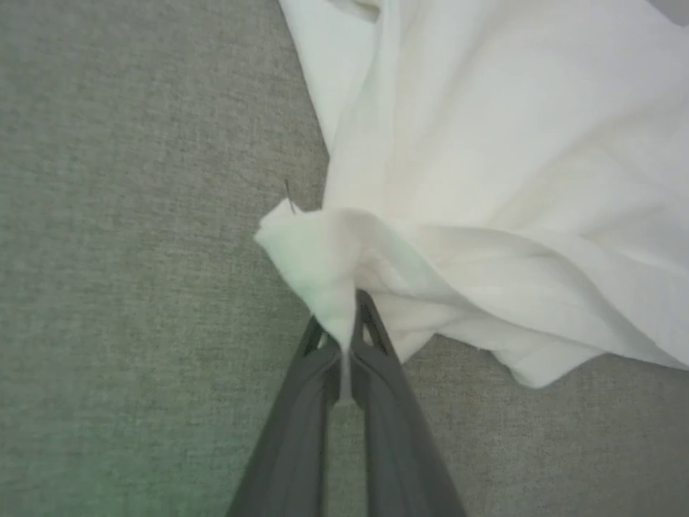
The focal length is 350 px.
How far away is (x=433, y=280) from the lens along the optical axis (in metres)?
0.10

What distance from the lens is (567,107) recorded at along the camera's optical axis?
137 mm

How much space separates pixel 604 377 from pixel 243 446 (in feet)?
0.46

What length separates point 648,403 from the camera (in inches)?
5.76

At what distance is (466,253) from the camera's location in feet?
0.38

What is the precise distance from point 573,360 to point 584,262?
0.124 feet

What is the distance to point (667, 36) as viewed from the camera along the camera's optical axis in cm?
16.5

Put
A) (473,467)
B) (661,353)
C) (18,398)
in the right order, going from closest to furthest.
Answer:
(18,398) → (473,467) → (661,353)

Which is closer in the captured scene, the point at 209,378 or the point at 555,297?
the point at 209,378

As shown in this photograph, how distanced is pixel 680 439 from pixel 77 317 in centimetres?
23.9

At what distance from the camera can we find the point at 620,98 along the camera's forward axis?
0.14 metres

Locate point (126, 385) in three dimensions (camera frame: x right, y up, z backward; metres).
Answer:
(-0.056, -0.033, -0.092)

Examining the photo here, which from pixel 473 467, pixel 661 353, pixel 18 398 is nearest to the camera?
pixel 18 398

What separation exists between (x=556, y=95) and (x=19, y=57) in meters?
0.18

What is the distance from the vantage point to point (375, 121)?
0.360 feet

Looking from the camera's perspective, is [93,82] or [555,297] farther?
[555,297]

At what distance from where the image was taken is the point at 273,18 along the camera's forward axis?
0.385 ft

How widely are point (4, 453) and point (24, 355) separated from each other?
0.073 feet

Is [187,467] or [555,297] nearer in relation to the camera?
[187,467]

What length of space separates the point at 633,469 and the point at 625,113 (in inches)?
6.00

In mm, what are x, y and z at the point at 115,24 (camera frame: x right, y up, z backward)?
(-67, 69, -101)

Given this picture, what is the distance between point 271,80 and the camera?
11.4cm

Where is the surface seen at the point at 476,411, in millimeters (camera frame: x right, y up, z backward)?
(45, -53, -121)
